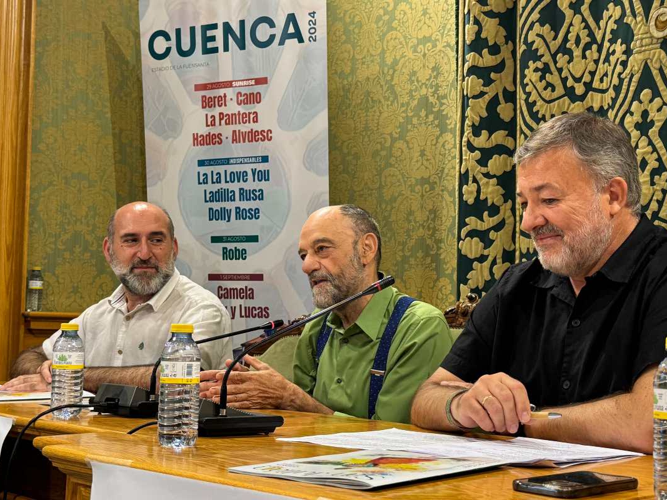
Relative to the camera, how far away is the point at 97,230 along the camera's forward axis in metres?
4.47

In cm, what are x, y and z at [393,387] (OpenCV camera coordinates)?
(17, 39, 239)

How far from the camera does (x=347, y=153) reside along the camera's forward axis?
4058mm

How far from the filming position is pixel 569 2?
2823 millimetres

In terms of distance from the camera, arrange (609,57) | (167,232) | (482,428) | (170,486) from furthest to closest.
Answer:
(167,232) > (609,57) > (482,428) > (170,486)

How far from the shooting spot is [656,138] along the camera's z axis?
8.24 ft

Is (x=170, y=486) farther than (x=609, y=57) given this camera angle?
No

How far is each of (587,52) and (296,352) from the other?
138 cm

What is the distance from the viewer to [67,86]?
4.37 meters

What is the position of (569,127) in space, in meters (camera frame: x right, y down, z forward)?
(0.54, -0.28, 1.90)

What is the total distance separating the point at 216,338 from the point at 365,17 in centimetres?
240

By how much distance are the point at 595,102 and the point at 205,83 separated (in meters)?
1.95

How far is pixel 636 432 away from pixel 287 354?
156cm

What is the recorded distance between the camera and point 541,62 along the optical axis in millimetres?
2877

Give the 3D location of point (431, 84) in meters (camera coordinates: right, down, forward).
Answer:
(0.44, -0.74, 3.77)

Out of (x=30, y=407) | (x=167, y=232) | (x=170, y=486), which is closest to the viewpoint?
(x=170, y=486)

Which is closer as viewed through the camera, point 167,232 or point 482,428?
point 482,428

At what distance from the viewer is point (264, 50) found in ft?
12.6

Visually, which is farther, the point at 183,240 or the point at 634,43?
the point at 183,240

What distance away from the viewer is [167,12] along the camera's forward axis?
4.10 meters

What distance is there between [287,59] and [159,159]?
0.85m

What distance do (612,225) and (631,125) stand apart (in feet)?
2.55

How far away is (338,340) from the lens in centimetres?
264
